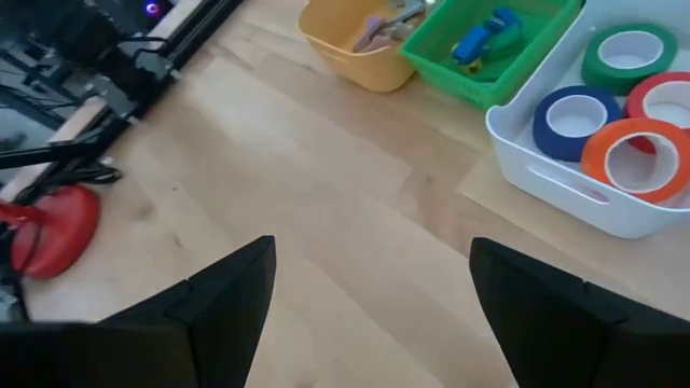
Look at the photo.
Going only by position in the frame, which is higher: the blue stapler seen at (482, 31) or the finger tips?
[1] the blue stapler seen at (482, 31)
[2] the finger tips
1
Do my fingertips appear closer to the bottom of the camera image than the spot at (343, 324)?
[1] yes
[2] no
2
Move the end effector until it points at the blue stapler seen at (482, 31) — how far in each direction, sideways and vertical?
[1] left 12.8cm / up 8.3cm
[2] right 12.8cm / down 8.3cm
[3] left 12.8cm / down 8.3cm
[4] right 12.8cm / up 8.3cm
4
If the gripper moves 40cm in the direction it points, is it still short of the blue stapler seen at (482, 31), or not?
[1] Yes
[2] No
2
